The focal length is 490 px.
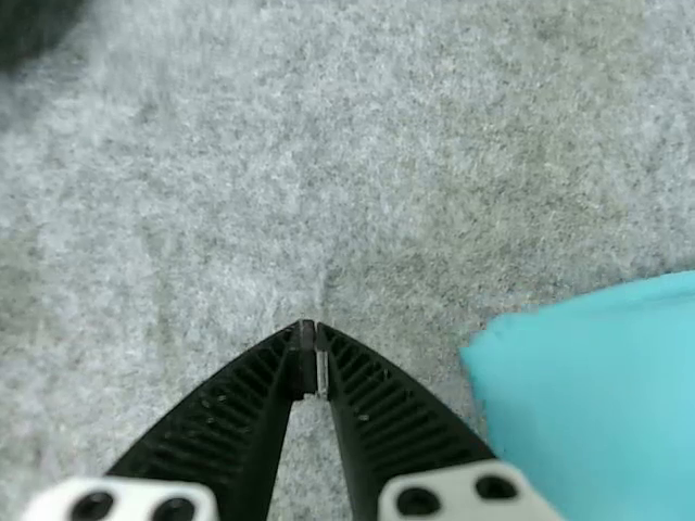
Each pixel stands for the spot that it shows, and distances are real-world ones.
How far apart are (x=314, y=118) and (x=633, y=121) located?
0.318 ft

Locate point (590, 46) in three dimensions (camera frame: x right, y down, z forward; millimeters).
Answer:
(76, -62, 148)

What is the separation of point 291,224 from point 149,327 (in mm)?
48

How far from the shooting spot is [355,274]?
141 mm

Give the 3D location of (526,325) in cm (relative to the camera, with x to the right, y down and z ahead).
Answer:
(5.5, 2.0, 14.2)

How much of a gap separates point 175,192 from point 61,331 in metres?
0.048

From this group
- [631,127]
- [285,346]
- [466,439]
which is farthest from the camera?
[631,127]

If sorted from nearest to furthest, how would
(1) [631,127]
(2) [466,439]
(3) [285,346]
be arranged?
(2) [466,439]
(3) [285,346]
(1) [631,127]

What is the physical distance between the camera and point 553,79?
5.77 inches

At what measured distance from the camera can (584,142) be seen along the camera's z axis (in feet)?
0.486

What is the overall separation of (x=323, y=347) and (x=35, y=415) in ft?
0.271

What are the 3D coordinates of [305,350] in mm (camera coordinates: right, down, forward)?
(-7, 23, 119)

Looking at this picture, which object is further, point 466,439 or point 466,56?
point 466,56

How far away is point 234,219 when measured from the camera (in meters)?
0.138

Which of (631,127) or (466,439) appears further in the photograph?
(631,127)

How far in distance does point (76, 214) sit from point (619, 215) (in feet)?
0.513

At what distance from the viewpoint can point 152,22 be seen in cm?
13.4

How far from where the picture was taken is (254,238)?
0.454 ft

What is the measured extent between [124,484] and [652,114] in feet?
0.552

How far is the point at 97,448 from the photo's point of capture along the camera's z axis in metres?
0.135

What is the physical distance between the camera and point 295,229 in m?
0.139

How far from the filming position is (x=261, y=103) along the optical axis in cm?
13.7
